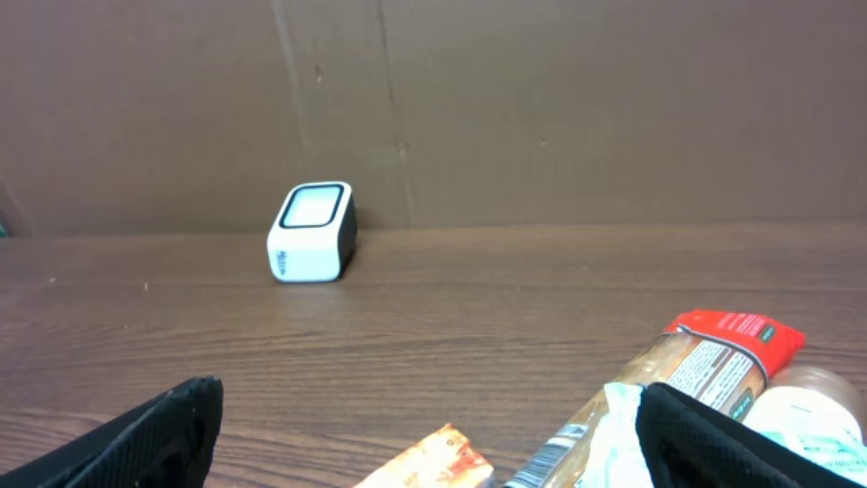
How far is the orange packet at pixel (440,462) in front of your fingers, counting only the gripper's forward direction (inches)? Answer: approximately 4.3 in
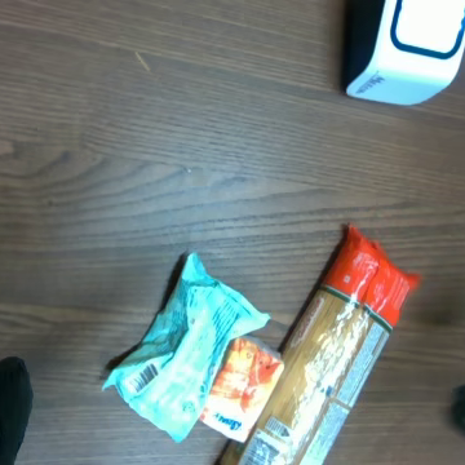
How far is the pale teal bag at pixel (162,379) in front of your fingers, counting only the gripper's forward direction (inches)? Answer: approximately 6.7 in
